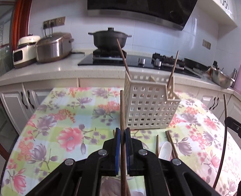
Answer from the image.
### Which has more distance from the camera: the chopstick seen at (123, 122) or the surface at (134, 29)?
surface at (134, 29)

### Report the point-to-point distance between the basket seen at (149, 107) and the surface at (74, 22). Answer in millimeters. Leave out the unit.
1038

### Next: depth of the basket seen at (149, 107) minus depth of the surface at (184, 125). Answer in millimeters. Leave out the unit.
-71

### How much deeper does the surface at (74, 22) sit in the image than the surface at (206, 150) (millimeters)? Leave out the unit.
550

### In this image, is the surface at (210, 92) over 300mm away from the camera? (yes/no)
Yes.

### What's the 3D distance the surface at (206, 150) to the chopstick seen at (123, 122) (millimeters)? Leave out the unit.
303

